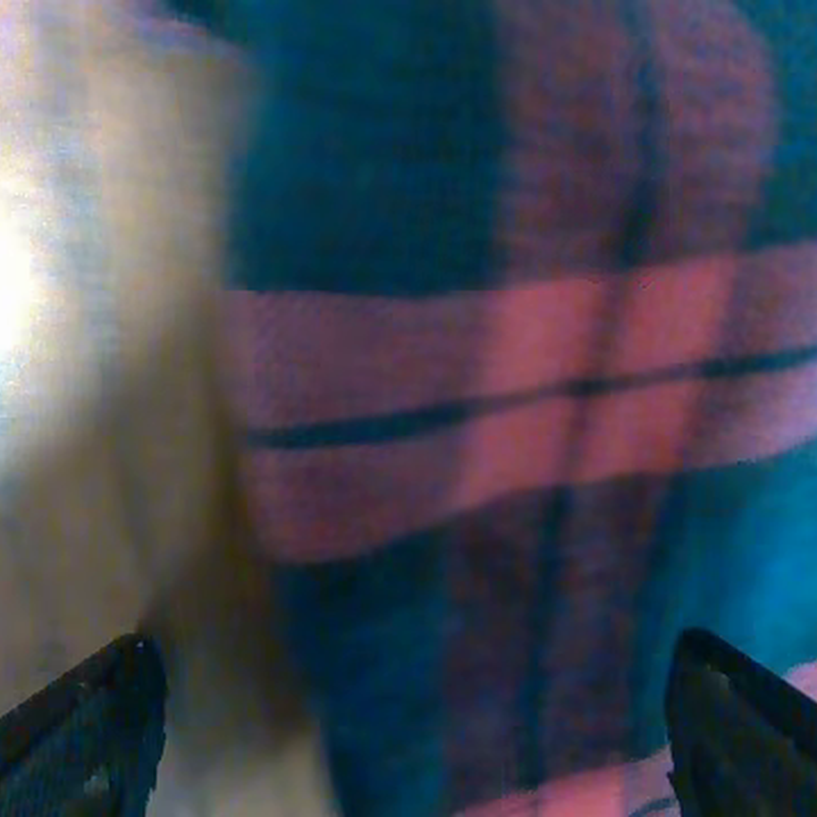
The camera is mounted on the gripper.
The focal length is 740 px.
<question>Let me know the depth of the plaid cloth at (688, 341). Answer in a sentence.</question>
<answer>The plaid cloth at (688, 341) sits about 0.086 meters away.</answer>
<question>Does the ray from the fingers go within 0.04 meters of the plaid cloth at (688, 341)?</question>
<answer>no</answer>
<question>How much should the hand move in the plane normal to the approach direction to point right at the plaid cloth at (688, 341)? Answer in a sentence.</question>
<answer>To center the plaid cloth at (688, 341) on the tool axis, the gripper moves 0.035 meters to the right and 0.042 meters up.</answer>
